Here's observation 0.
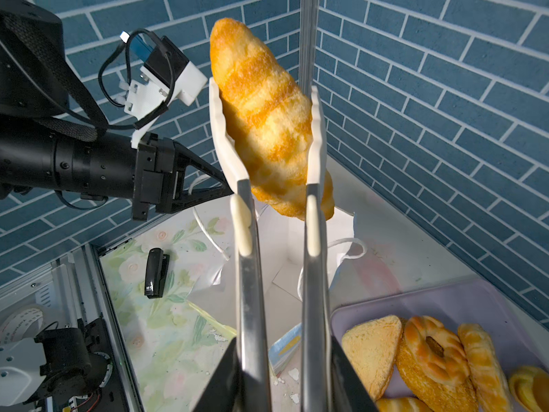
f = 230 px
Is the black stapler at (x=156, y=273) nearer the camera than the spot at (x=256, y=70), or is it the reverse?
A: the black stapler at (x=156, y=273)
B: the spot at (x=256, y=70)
B
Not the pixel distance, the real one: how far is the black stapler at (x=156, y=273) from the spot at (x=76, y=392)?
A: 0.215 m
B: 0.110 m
A
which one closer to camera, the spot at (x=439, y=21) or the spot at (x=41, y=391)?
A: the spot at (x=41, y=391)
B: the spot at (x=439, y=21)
A
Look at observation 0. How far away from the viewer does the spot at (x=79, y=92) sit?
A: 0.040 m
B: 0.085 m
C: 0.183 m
C
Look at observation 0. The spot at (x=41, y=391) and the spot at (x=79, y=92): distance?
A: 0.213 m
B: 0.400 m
B
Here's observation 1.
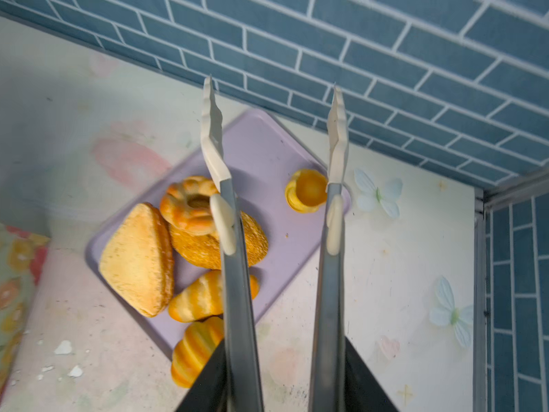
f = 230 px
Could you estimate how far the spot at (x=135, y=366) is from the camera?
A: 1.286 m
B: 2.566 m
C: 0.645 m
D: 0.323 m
D
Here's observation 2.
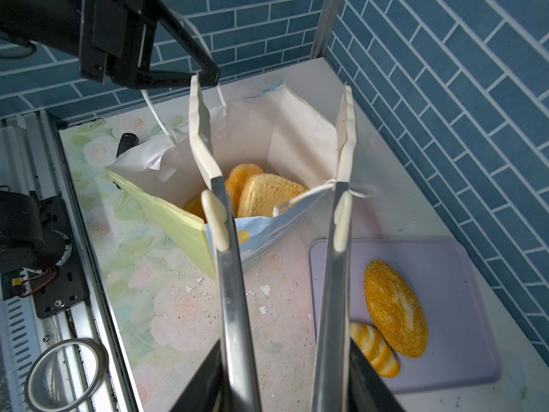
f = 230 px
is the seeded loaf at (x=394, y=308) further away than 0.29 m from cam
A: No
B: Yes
B
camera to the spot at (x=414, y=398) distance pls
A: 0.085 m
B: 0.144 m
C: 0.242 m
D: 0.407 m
D
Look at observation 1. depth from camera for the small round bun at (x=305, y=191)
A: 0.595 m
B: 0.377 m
B
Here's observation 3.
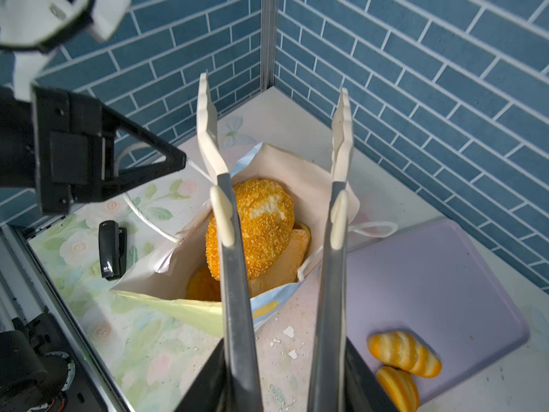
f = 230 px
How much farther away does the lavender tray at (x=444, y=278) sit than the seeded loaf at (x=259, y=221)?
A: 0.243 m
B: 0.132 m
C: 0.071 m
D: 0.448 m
A
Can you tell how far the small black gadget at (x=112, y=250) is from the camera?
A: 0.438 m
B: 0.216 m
A
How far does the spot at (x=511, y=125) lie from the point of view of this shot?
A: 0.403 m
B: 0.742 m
A
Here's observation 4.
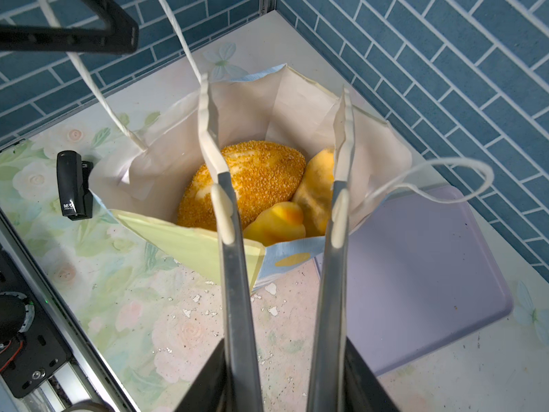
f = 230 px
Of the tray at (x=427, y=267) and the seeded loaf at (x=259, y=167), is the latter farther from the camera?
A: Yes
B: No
B
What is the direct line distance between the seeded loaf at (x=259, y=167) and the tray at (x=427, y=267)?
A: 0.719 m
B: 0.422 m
B
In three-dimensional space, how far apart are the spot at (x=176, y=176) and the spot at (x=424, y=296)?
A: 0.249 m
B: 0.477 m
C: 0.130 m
B
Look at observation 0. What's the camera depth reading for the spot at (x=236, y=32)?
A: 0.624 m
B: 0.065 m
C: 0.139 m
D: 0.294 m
C
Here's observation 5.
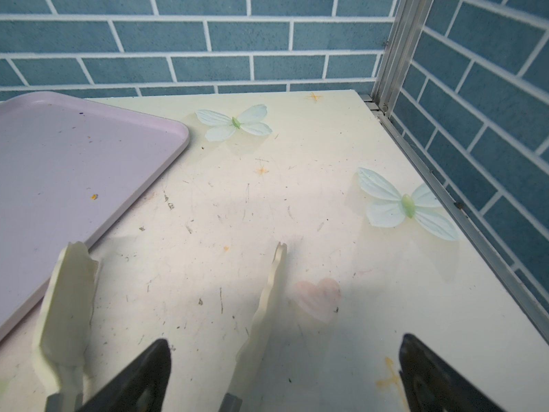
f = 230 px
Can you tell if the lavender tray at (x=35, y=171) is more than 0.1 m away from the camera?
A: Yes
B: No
A
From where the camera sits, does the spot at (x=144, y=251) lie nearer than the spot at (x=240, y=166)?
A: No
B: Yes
B
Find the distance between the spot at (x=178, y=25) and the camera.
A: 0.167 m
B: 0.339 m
B
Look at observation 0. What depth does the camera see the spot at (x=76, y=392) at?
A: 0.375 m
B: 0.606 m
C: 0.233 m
A
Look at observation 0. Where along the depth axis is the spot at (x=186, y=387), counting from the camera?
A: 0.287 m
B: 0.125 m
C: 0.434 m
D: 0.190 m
C
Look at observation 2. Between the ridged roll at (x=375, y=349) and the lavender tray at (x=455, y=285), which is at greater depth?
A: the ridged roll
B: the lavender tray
B
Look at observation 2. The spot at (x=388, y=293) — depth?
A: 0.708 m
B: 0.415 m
B
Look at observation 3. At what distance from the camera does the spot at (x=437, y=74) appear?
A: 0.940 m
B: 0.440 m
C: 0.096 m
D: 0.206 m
B
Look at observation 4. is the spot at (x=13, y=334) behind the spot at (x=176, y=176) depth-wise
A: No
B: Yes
B
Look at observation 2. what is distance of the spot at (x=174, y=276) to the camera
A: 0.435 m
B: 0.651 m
A
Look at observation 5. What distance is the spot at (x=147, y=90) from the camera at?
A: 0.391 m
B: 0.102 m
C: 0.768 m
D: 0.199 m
A
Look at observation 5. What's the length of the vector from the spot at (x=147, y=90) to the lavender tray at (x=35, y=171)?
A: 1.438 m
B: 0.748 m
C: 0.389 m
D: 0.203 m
D
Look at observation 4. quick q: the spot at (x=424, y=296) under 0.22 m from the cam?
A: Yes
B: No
B
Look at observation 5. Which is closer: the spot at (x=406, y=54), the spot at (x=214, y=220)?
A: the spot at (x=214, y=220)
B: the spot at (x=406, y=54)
A
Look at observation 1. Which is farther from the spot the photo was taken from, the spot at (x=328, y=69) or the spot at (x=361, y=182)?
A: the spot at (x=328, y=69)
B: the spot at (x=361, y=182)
B
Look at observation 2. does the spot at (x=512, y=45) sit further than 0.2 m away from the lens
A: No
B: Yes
B
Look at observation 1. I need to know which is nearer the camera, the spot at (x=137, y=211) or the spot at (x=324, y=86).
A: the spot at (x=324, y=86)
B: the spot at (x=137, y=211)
B
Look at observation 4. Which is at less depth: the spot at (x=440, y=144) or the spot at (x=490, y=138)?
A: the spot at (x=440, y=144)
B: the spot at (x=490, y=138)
B
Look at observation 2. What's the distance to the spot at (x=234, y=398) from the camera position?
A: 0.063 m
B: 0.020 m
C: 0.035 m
A
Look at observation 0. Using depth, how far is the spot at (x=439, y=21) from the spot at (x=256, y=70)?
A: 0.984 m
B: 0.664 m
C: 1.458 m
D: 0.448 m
D
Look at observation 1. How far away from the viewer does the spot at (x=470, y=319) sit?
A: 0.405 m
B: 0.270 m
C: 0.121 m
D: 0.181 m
A
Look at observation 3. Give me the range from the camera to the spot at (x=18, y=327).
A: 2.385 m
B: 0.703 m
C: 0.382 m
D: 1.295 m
C
